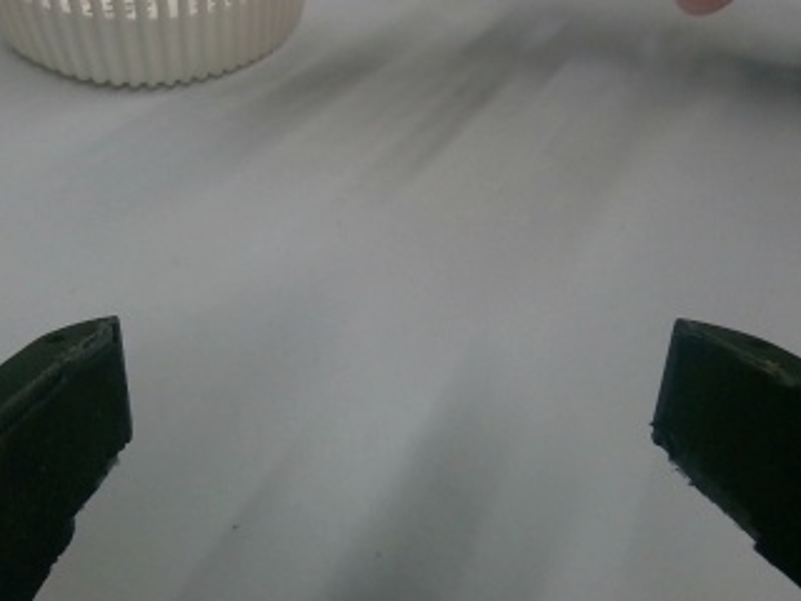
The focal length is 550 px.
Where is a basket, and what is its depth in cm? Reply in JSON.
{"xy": [118, 43], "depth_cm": 21.0}
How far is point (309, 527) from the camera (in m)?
0.136
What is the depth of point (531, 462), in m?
0.155
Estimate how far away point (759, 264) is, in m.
0.221
